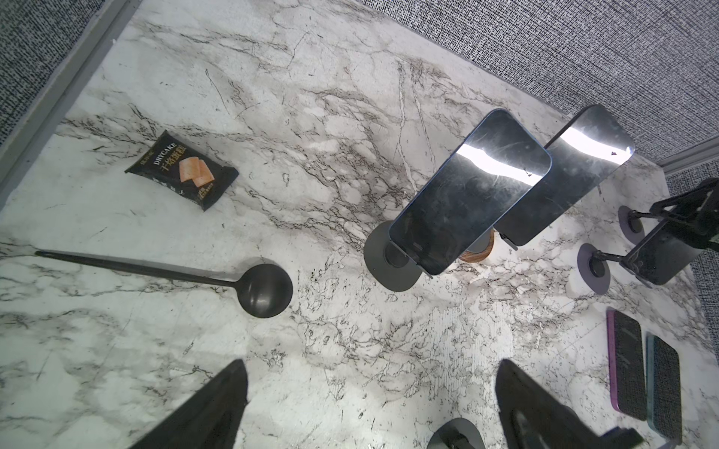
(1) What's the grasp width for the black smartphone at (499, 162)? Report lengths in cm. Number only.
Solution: 6.8
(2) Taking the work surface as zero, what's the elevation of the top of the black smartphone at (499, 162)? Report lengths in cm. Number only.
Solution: 15.7
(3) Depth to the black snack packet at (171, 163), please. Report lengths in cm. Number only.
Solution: 23.7
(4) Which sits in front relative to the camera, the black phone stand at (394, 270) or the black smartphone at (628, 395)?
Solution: black phone stand
